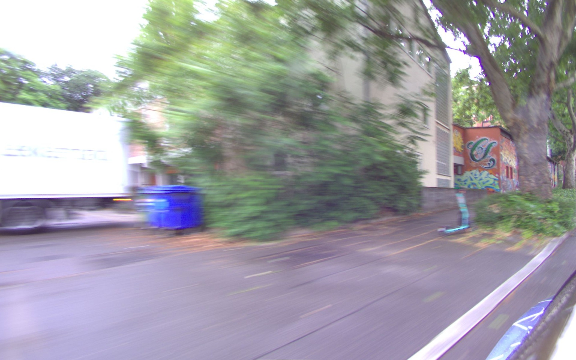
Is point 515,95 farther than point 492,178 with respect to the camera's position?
No

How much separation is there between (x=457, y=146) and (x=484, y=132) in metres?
2.57

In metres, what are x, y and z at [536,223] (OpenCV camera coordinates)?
(6.53, 1.16, 7.70)

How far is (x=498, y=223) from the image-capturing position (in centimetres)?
819

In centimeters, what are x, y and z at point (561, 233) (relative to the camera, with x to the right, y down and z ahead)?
(691, 136, 741)

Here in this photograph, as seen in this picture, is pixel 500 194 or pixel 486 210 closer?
pixel 486 210

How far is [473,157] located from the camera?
23545 mm

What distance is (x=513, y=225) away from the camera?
7.68 meters

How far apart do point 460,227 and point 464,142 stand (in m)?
19.1

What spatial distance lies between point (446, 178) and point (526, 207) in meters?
12.5

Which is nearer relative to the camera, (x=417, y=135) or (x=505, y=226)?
(x=505, y=226)

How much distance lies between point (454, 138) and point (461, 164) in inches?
160

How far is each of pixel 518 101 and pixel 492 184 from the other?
1525cm

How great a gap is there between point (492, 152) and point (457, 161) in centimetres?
260

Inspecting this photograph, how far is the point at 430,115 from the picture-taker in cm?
1725

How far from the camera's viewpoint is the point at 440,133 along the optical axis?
62.8ft

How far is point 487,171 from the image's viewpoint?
2281cm

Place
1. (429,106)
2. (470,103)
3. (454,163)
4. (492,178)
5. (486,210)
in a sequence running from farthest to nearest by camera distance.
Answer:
(470,103) > (492,178) > (454,163) > (429,106) > (486,210)

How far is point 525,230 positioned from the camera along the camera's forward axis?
7.49 m

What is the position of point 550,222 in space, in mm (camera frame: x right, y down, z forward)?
(6872, 1132, 7676)

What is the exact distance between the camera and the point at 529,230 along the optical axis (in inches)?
288

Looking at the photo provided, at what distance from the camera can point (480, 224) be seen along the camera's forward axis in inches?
347

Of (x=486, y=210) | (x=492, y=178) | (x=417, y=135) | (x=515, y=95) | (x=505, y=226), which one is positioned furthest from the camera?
(x=492, y=178)
